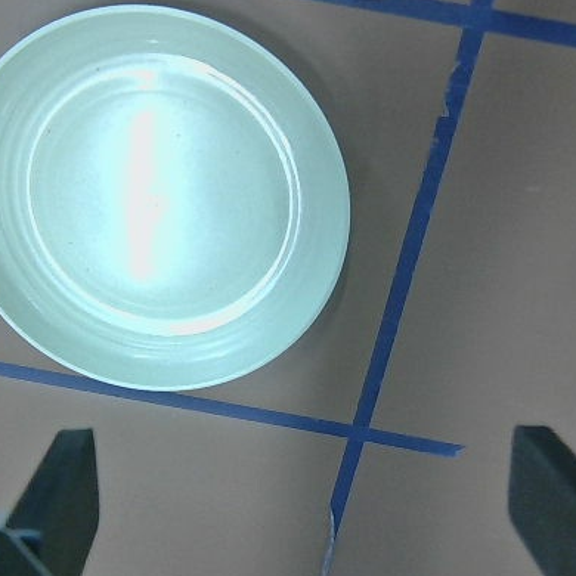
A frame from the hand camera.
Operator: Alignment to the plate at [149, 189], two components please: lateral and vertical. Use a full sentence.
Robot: Relative to where the gripper currently aims, the plate at [149, 189] lies 2.7 inches left and 1.6 inches up.
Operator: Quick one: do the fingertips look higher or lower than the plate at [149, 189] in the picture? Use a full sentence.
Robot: In the picture, the fingertips appear lower than the plate at [149, 189].
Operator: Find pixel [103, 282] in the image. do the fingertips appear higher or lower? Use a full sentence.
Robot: In the image, the fingertips appear lower than pixel [103, 282].
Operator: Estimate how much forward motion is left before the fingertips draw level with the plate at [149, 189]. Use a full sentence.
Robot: The forward distance from the fingertips along the gripper's axis to the plate at [149, 189] is 8.2 inches.
